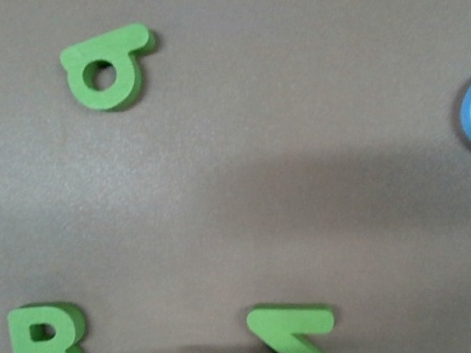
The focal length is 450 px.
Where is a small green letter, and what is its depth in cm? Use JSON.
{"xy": [46, 332], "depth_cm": 17.3}
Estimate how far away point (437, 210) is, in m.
0.17
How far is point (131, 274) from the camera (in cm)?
17.0
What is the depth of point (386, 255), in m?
0.17
